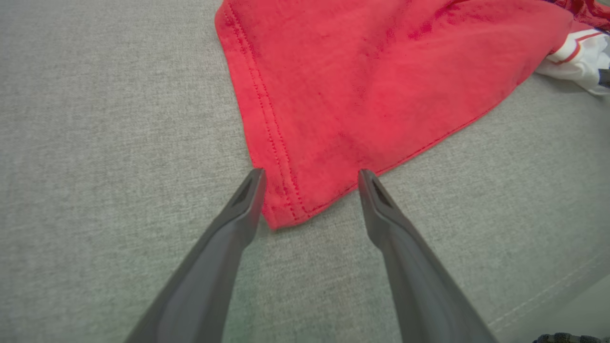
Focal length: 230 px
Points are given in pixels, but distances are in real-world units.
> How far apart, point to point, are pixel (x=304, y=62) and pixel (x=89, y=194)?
13.1 centimeters
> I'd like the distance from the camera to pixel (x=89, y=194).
9.9 centimeters
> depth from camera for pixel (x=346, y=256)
10.5 centimeters
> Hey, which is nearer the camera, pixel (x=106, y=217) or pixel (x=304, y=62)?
Pixel (x=106, y=217)
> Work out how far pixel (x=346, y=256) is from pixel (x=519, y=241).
10.1 centimeters
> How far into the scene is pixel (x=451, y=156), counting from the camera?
13.8 centimeters
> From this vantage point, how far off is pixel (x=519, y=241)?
12.3 centimeters
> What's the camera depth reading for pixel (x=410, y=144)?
13.4 centimeters
